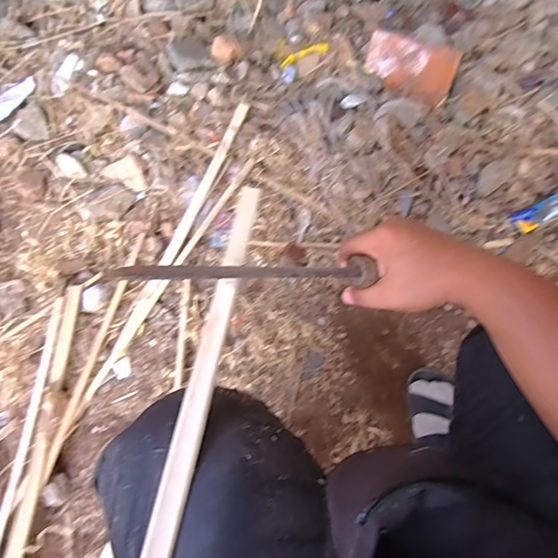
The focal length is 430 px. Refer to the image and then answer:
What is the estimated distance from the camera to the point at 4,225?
886 millimetres

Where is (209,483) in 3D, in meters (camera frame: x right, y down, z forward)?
(-0.061, 0.180, 0.388)

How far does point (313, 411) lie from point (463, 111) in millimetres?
715

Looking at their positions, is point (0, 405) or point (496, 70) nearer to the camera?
point (0, 405)

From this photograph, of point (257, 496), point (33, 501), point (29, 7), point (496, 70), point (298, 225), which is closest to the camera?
point (257, 496)

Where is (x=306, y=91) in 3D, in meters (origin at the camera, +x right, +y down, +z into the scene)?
(0.064, -0.432, 0.975)

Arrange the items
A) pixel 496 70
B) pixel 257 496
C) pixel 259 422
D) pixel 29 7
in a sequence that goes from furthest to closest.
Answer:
pixel 29 7
pixel 496 70
pixel 259 422
pixel 257 496

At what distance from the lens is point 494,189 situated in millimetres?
926

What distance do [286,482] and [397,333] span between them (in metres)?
0.478

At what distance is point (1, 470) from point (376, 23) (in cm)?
126.2

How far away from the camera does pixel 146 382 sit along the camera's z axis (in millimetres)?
803

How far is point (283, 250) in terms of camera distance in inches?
33.89

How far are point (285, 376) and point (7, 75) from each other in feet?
3.151

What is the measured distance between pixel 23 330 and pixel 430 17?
3.833 feet

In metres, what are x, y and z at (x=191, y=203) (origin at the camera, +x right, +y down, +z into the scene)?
(-0.179, -0.155, 0.889)

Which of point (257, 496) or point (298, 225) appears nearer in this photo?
point (257, 496)

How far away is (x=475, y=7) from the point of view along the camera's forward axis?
1.145 meters

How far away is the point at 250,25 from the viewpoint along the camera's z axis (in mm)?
1077

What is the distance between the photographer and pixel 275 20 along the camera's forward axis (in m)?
1.081

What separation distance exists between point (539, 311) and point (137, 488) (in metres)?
0.377

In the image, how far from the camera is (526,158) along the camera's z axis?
93.3 centimetres

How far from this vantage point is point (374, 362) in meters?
0.811

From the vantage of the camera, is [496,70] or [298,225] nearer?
[298,225]
